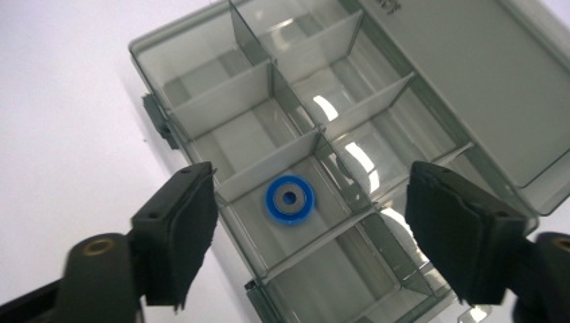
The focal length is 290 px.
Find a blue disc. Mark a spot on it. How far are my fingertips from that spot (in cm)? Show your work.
Where the fingertips would meet: pixel (307, 178), depth ≈ 11.2 cm
Blue disc: pixel (289, 205), depth ≈ 17.4 cm
Ahead = object depth − fingertip depth = 17.4 − 11.2 = 6.2 cm
Right of the fingertips ≈ -0.6 cm
Down from the fingertips ≈ 1.9 cm
Total distance = √(ahead² + right² + down²) = √(6.2² + (-0.6)² + 1.9²) = 6.5 cm
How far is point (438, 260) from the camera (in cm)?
8.1
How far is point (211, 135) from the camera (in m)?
0.191
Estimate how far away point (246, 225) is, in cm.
17.6
